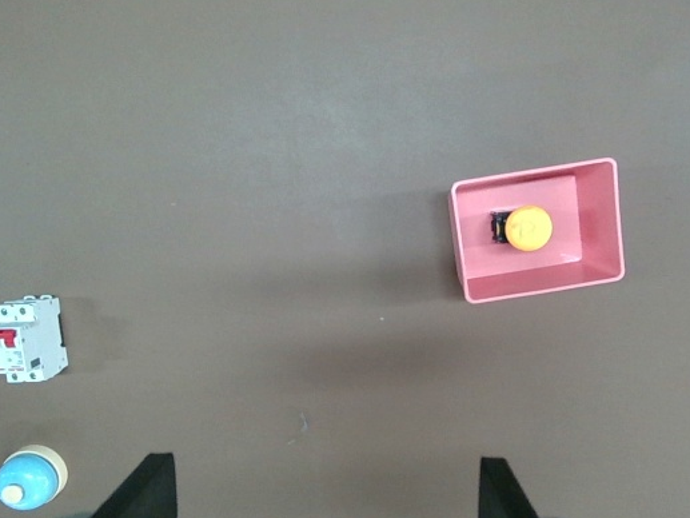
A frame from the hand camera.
How much distance lies between the bin at pixel <601, 227> and point <162, 503>, point to point? (in centimeters) Use a full sentence. distance from the bin at pixel <601, 227> to point <162, 503> is roughly 45.2 centimeters
Find the depth of the bin at pixel <601, 227>. (in centimeters) Use a full sentence. Seen from the camera, the bin at pixel <601, 227> lies at a depth of 47.3 centimeters.
Am I right that point <236, 240> is closer to the camera than point <162, 503>, or not? (Y/N) N
How far back from the lens is point <7, 447>? (in centimeters) Use a full sentence. The distance between the camera and point <7, 447> comes out to 55.9 centimeters.
